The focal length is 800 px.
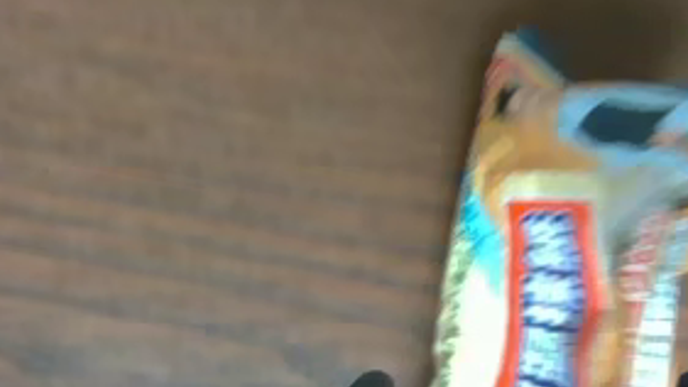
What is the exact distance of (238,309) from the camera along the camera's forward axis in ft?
0.909

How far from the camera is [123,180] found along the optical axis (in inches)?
11.09

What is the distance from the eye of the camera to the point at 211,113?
283mm

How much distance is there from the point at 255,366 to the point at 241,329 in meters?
0.013

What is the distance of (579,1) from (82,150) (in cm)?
17.9

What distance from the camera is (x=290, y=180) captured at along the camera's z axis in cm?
28.1

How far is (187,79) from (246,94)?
0.065 feet

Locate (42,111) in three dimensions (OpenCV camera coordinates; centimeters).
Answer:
(-9.5, -2.7, 28.4)

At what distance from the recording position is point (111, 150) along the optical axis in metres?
0.283

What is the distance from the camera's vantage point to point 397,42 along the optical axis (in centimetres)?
28.4

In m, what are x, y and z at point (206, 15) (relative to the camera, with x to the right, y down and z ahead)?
(-0.045, -0.061, 0.286)

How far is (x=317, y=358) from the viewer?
0.902 feet

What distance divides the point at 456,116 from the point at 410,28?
36mm

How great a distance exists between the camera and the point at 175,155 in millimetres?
282

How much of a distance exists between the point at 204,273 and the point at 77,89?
7.4 centimetres

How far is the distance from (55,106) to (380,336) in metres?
0.130

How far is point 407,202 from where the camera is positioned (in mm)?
279

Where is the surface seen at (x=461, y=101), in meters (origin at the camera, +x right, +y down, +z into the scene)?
(0.042, -0.033, 0.282)
